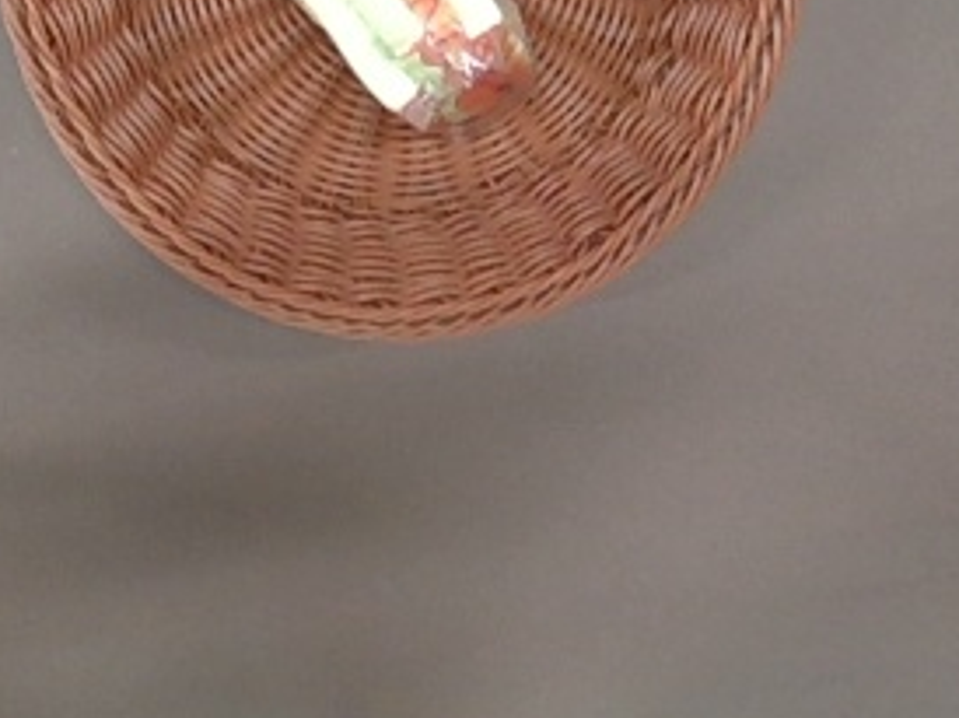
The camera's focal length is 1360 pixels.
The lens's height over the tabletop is 57.1 centimetres.
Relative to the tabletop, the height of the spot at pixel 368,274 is 3.6 centimetres.
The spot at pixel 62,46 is 4.7 centimetres above the tabletop.
